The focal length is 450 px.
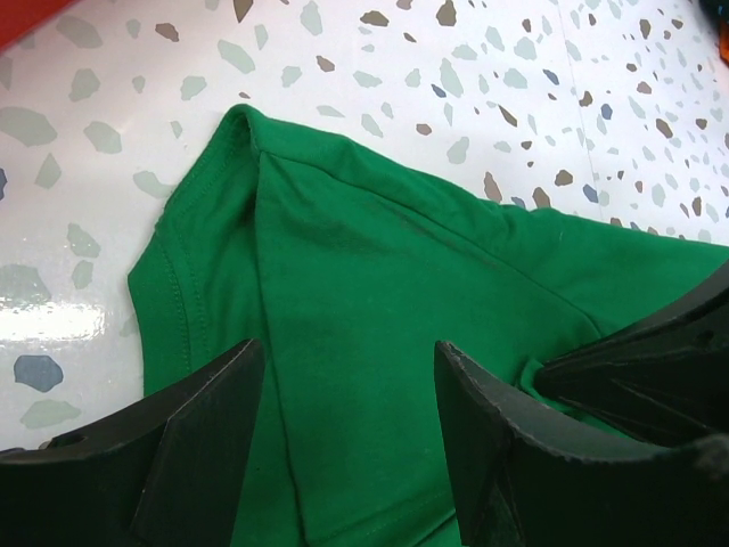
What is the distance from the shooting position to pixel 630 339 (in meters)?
0.20

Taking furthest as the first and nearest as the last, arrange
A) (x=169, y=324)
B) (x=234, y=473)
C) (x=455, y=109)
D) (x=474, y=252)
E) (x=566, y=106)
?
1. (x=566, y=106)
2. (x=455, y=109)
3. (x=474, y=252)
4. (x=169, y=324)
5. (x=234, y=473)

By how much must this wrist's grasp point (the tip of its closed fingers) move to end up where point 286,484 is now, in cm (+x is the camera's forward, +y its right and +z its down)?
(2.9, -2.6, 5.9)

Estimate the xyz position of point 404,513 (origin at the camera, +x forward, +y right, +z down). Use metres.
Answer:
(0.192, 0.014, 0.103)

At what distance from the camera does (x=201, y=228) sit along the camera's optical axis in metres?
0.18

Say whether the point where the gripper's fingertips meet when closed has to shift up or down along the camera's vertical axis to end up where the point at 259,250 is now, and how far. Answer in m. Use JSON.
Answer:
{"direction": "up", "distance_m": 0.036}

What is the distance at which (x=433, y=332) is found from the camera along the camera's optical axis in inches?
8.62

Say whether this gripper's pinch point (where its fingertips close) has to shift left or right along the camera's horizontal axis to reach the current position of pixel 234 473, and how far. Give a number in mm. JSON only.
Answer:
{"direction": "left", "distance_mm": 28}

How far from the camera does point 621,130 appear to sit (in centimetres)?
34.2

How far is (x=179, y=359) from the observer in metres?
0.17

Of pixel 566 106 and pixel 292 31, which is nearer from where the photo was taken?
pixel 292 31

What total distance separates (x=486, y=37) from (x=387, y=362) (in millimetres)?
236

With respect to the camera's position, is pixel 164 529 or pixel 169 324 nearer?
pixel 164 529

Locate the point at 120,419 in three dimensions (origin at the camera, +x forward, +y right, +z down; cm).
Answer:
(8.3, -4.7, 2.7)

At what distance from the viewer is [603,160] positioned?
1.060 feet

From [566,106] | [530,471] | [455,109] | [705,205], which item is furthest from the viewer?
[705,205]

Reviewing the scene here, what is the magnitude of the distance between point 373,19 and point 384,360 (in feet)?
0.65

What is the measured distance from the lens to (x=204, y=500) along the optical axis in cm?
9.5

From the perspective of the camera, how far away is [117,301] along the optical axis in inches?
6.78

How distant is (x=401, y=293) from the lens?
0.22 meters

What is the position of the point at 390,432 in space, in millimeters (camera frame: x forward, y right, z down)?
(198, 8, 69)

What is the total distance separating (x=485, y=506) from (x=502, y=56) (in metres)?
0.30

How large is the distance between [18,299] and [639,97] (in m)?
0.43

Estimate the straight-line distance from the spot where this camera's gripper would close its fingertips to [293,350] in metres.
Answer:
0.05

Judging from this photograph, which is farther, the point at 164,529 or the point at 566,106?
the point at 566,106

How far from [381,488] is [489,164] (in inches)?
7.61

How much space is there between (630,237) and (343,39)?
0.729ft
